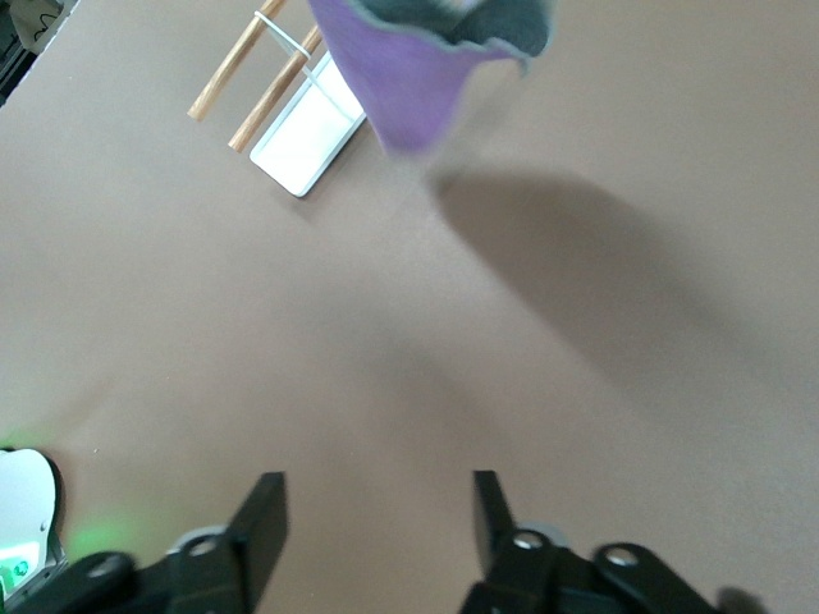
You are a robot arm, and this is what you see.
From the viewpoint of this photo, the towel near [410, 70] is 0.311 metres away.
The lateral shift required before the jaws line up with the towel near [410, 70] is 0.011 metres to the right.
